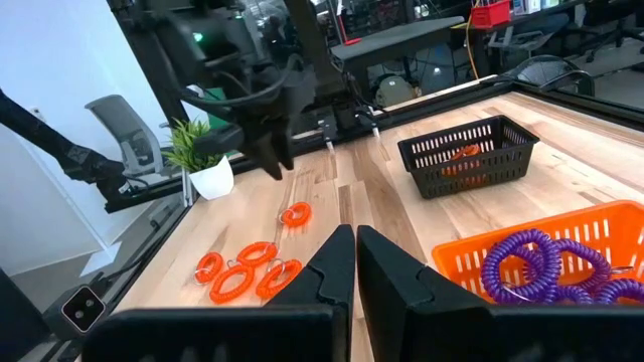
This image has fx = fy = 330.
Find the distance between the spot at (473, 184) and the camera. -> The camera is 41.7 cm from the spot at (473, 184).
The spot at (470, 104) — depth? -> Approximately 72.1 cm.
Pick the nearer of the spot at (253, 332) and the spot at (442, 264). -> Closer: the spot at (253, 332)
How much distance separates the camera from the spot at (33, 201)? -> 271.6 cm.
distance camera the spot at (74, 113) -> Looks like 285.5 cm.
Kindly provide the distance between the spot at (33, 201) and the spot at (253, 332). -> Somewhere around 364.8 cm.
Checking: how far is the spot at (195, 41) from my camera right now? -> Close to 28.6 cm.
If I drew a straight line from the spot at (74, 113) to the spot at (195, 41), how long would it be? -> I'd say 336.7 cm.
